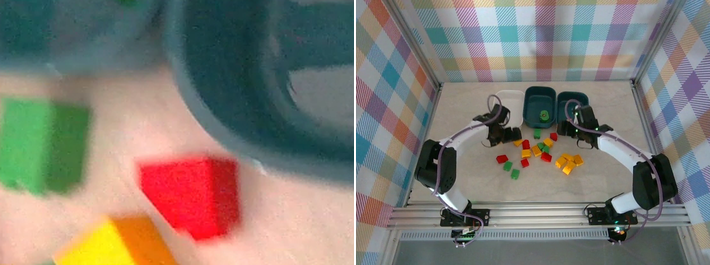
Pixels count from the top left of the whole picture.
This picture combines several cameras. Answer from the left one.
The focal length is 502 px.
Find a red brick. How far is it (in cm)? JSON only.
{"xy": [190, 194], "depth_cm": 18.9}
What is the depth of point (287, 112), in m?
0.20
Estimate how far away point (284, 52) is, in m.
0.21
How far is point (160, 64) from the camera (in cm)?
23.9
